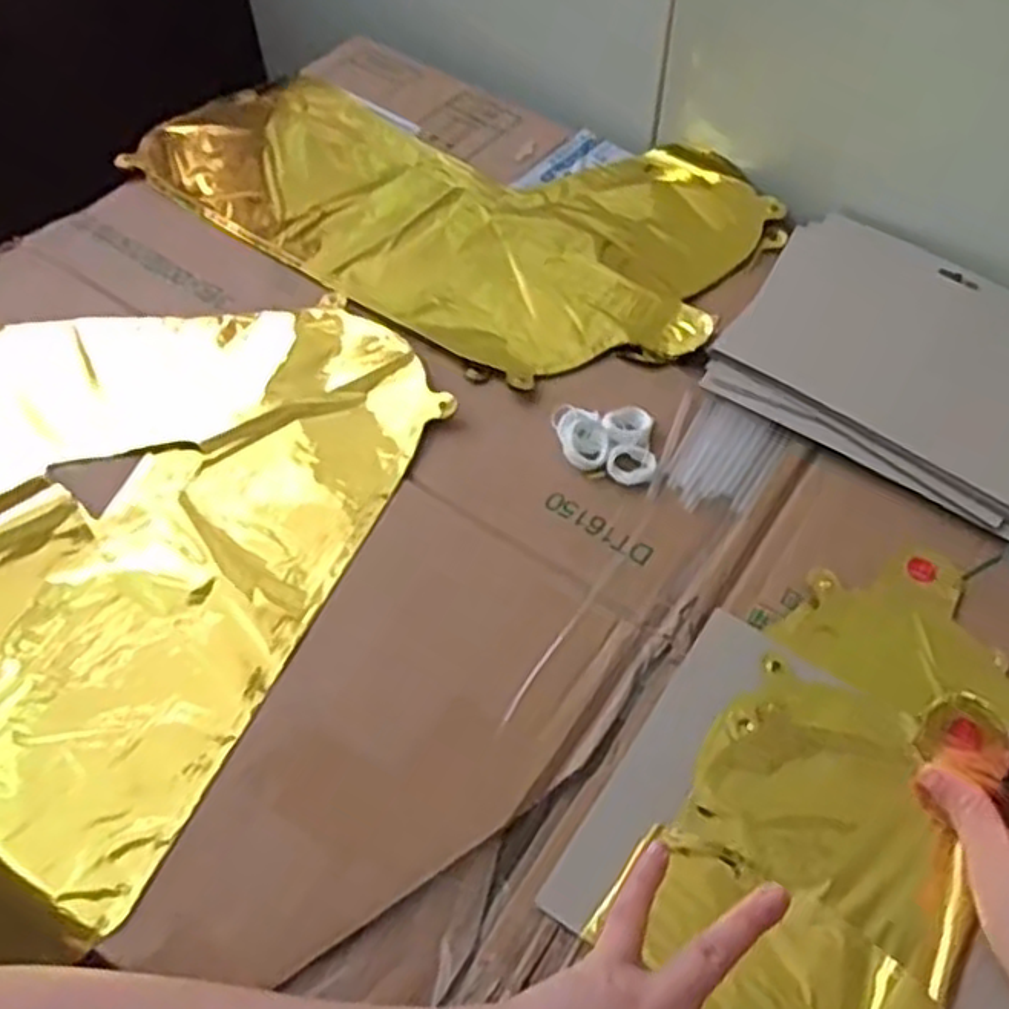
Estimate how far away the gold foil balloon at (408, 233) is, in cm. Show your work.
Endpoints: (116, 161), (730, 275)
Real size ≈ 42.7 cm
Apparent size = √((730 - 116)² + (275 - 161)²) = 624 px
Focal length ≈ 940 px
Distance from the camera = focal length × real size / apparent size = 940 × 42.7 / 624 = 64.3 cm
